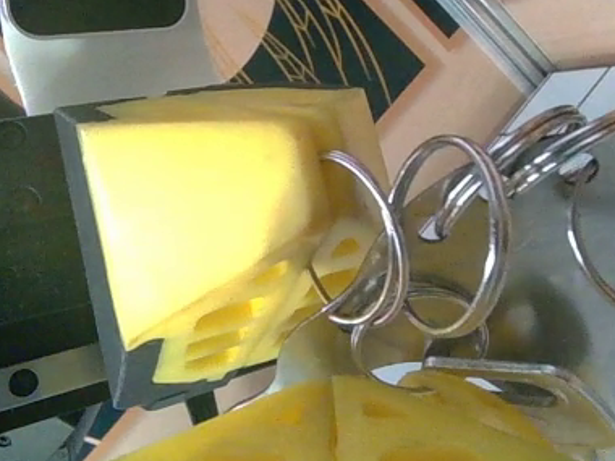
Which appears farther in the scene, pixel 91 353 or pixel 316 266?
pixel 91 353

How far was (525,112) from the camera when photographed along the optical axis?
738mm

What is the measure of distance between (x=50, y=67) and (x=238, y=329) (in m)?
0.089

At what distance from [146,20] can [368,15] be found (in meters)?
0.630

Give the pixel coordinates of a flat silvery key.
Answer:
(523,392)

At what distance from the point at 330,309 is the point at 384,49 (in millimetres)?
684

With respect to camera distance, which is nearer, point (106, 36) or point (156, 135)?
point (156, 135)

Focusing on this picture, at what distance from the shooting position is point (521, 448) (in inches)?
2.77

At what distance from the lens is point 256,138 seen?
83mm

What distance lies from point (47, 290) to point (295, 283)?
7.1 cm

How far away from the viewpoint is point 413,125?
0.776 m

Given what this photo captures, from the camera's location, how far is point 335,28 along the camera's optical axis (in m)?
0.735

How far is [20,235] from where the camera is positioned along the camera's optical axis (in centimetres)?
13.9

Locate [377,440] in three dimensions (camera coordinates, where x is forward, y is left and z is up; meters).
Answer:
(0.073, -0.008, -0.023)

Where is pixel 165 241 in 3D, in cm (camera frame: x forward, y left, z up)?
(8.7, 1.9, -0.1)

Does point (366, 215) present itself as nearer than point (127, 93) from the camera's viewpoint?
Yes

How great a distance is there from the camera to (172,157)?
0.086m

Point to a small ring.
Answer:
(450, 314)

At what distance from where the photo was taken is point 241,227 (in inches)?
3.33
